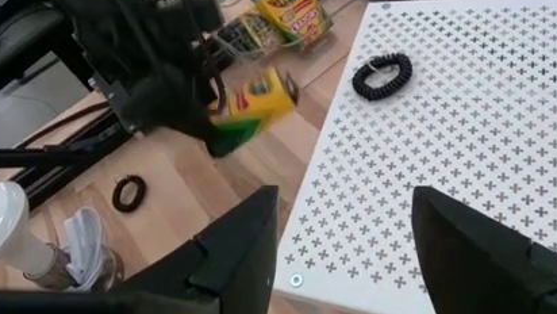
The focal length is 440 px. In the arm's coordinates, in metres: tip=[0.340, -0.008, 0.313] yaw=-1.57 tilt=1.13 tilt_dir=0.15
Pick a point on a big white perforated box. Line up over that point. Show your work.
Big white perforated box: pixel (491, 131)
Spot straight below the gripper: below the picture
Offset right in the picture ≈ 0.077 m
Offset up in the picture ≈ 0.165 m
Picture right, in the arm's axes = (cos(yaw), sin(yaw)) = (cos(-1.57), sin(-1.57)) = (0.001, -1.000)
Picture up, in the arm's axes = (-sin(yaw), cos(yaw)) = (1.000, 0.001)
Move = offset right × picture right + offset up × picture up = 0.077 × (0.001, -1.000) + 0.165 × (1.000, 0.001) = (0.165, -0.077) m
Goal = tip + move = (0.340, -0.008) + (0.165, -0.077) = (0.505, -0.085) m
Length of the move = √(0.165² + (-0.077)²) = 0.182 m
Lined up to begin with (within 0.02 m)? 0.182 ≥ 0.02, so no
